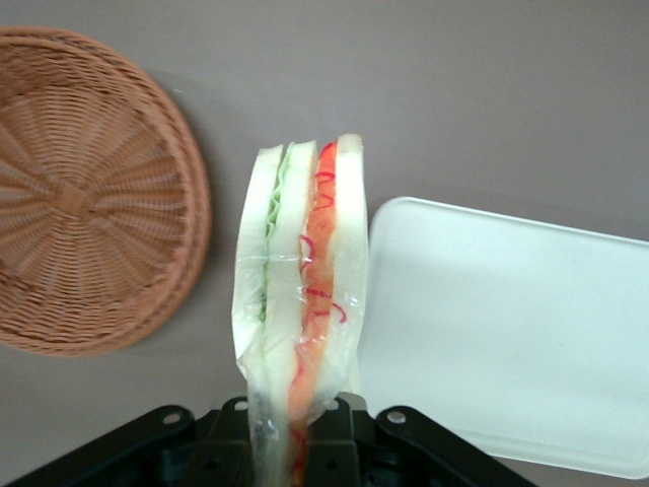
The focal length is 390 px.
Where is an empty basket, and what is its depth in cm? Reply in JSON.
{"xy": [85, 193], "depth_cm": 38.8}
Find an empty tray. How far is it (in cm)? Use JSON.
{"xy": [508, 324], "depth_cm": 42.0}
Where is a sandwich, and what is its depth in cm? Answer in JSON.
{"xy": [301, 295], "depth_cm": 13.7}
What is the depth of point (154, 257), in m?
0.398
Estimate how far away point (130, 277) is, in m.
0.403
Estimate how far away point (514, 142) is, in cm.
39.0
